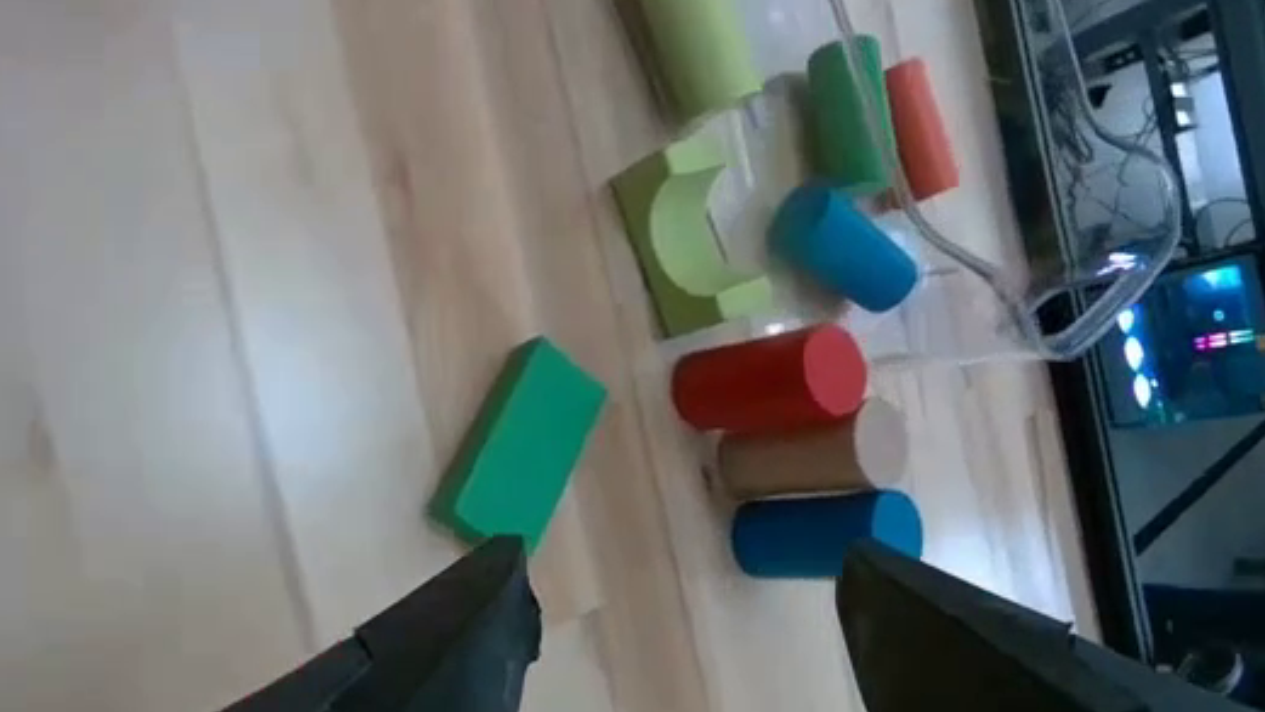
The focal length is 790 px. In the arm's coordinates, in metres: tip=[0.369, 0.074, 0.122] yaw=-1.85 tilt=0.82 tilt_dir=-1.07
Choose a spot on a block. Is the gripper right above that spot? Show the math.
Block: at (508, 470)
Going straight down, the gripper lands at: (375, 571)
Gap right in the picture ≈ 0.031 m
Gap up in the picture ≈ 0.029 m
Picture right, in the arm's axes = (cos(yaw), sin(yaw)) = (cos(-1.85), sin(-1.85)) = (-0.276, -0.961)
Picture up, in the arm's axes = (-sin(yaw), cos(yaw)) = (0.961, -0.276)
Move = gap right · picture right + gap up · picture up = 0.031 · (-0.276, -0.961) + 0.029 · (0.961, -0.276) = (0.019, -0.038) m
Goal = tip + move = (0.369, 0.074) + (0.019, -0.038) = (0.388, 0.036) m
Distance to move = √(0.019² + (-0.038)²) = 0.042 m
Lined up (within 0.02 m)? 0.042 ≥ 0.02, so no
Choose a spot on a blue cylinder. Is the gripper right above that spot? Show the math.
Blue cylinder: at (795, 535)
Going straight down, the gripper lands at: (375, 571)
Gap right in the picture ≈ 0.137 m
Gap up in the picture ≈ 0.013 m
Picture right, in the arm's axes = (cos(yaw), sin(yaw)) = (cos(-1.85), sin(-1.85)) = (-0.276, -0.961)
Picture up, in the arm's axes = (-sin(yaw), cos(yaw)) = (0.961, -0.276)
Move = gap right · picture right + gap up · picture up = 0.137 · (-0.276, -0.961) + 0.013 · (0.961, -0.276) = (-0.025, -0.135) m
Goal = tip + move = (0.369, 0.074) + (-0.025, -0.135) = (0.344, -0.061) m
Distance to move = √((-0.025)² + (-0.135)²) = 0.137 m
Lined up (within 0.02 m)? 0.137 ≥ 0.02, so no
